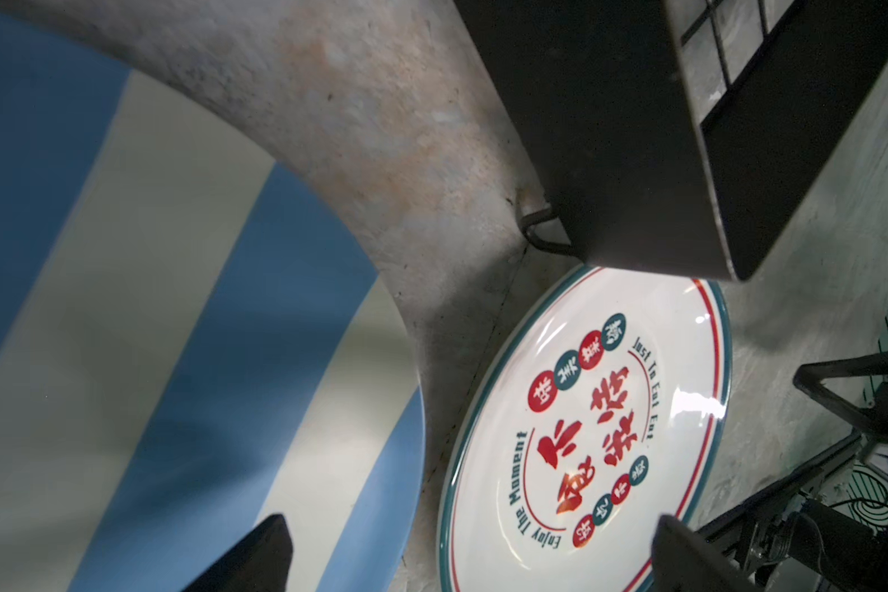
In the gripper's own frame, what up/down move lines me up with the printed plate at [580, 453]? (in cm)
6.0 cm down.
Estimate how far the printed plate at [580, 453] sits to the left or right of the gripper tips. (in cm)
5.6 cm to the right.
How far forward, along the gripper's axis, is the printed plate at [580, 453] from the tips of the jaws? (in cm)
8.0 cm.
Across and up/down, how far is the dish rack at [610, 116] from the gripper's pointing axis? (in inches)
1.2 in to the right, then 3.4 in up.
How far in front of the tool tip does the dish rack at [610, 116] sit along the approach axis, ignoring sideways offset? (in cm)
3.1 cm.
